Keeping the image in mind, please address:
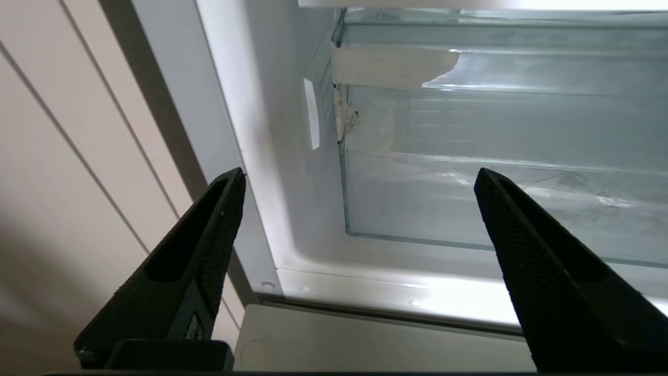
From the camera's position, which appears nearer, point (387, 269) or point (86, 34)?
point (86, 34)

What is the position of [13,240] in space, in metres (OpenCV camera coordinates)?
(-0.306, 0.051, 0.329)

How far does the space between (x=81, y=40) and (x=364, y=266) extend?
211mm

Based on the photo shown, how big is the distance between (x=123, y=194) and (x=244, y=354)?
148 millimetres

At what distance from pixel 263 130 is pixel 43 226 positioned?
26.1cm

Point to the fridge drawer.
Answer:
[471,198]

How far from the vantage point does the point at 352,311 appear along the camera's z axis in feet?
0.896

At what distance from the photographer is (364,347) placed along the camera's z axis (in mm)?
251

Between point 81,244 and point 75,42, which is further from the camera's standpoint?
point 81,244

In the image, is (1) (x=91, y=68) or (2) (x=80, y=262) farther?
(2) (x=80, y=262)

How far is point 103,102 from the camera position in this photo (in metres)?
0.201

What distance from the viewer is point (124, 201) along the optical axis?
0.261 meters

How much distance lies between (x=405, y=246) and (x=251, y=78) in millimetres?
154

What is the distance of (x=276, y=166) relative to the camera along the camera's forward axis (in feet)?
0.656

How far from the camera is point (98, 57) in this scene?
18.4 centimetres

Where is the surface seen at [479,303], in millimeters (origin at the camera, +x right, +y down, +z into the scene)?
(101, 80, 241)

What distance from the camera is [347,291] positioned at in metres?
0.258

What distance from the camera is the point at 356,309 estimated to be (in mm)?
269
